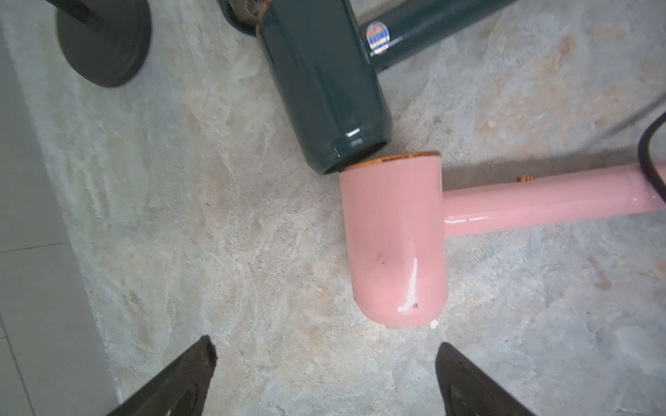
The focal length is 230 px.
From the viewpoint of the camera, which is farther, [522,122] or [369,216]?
[522,122]

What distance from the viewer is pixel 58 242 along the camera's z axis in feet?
0.993

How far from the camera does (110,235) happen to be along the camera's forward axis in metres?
0.279

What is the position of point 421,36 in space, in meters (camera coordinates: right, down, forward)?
(0.071, -0.125, 0.170)

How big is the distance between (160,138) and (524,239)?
368 mm

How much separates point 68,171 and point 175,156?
0.151m

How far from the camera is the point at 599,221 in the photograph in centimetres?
18.7

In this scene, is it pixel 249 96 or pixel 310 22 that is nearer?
pixel 310 22

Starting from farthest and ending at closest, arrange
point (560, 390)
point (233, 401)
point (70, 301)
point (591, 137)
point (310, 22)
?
point (70, 301)
point (233, 401)
point (560, 390)
point (591, 137)
point (310, 22)

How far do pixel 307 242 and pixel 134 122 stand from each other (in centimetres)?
22.9

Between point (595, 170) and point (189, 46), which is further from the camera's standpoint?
point (189, 46)

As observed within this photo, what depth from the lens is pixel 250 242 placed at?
24.6cm

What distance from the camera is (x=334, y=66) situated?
157mm

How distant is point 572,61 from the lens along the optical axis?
0.181 meters

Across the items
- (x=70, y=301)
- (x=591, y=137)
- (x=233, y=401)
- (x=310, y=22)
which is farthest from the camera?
(x=70, y=301)

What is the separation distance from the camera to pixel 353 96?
0.522ft

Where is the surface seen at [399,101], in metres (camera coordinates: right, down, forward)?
(0.067, -0.097, 0.206)

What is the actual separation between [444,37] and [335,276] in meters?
0.210

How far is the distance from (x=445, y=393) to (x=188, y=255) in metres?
0.265

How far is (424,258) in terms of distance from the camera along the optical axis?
15.4cm

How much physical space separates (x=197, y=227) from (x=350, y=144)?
0.629ft

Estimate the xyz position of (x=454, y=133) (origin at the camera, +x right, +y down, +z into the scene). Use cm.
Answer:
(11.3, -6.8, 20.0)

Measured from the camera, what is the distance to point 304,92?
0.166 metres
